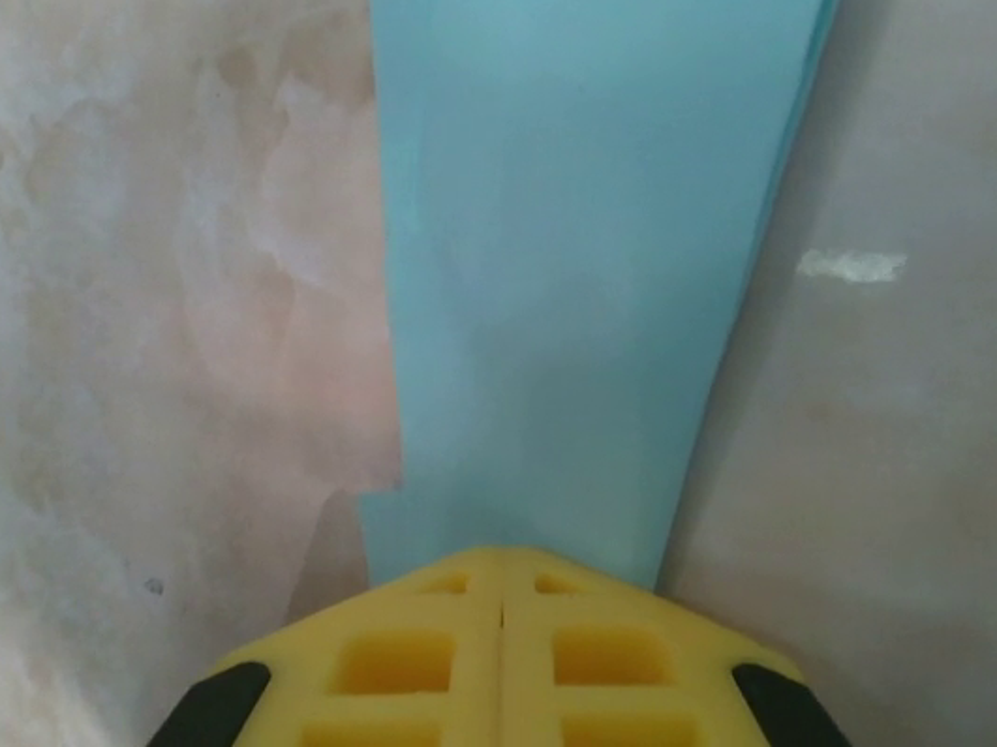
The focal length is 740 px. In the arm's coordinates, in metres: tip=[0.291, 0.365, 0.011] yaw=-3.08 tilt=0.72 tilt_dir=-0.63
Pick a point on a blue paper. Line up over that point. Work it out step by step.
Blue paper: pixel (603, 15)
Where the gripper would land: (518, 577)
Error right in the image ≈ 0.015 m
Error up in the image ≈ 0.067 m
Image right, in the arm's axes = (cos(yaw), sin(yaw)) = (cos(-3.08), sin(-3.08)) = (-0.998, -0.062)
Image up, in the arm's axes = (-sin(yaw), cos(yaw)) = (0.062, -0.998)
Move = error right × image right + error up × image up = 0.015 × (-0.998, -0.062) + 0.067 × (0.062, -0.998) = (-0.011, -0.068) m
New position = tip + move = (0.291, 0.365) + (-0.011, -0.068) = (0.280, 0.297) m
Length of the move = √((-0.011)² + (-0.068)²) = 0.069 m
Lined up to begin with (within 0.02 m)? 0.069 ≥ 0.02, so no
